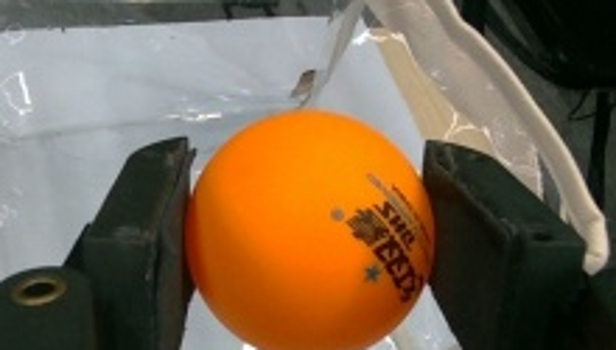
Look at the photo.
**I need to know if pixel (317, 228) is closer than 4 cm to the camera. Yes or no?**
no

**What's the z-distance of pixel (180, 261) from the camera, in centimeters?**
8.7 cm

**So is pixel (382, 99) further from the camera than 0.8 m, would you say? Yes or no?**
no

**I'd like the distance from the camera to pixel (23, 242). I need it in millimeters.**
329 mm

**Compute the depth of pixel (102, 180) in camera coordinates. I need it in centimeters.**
36.3 cm

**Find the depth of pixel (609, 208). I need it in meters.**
1.429 m

